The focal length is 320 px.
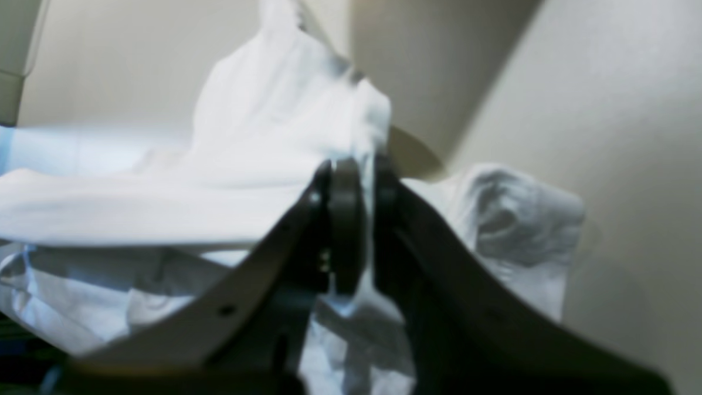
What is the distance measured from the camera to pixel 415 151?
0.633 feet

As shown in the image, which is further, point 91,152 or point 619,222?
point 91,152

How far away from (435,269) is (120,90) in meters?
0.431

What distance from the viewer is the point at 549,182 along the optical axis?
0.518 ft

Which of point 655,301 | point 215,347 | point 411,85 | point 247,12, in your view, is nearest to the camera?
point 215,347

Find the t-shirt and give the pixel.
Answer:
[264, 141]

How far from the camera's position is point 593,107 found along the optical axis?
0.152 metres

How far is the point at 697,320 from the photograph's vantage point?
12.7cm

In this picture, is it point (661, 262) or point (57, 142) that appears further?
point (57, 142)

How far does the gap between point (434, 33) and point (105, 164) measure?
14.93 inches

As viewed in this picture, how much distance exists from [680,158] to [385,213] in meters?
0.141

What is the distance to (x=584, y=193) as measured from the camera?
151 millimetres

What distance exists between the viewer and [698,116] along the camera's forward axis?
0.133 m

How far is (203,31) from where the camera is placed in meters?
0.302

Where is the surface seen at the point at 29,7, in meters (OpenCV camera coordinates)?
(-0.544, -0.320, 0.545)

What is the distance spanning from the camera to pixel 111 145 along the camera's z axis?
0.367 m

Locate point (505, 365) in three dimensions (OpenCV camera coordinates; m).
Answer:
(0.022, 0.024, 0.045)

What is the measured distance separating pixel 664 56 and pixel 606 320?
0.122 m
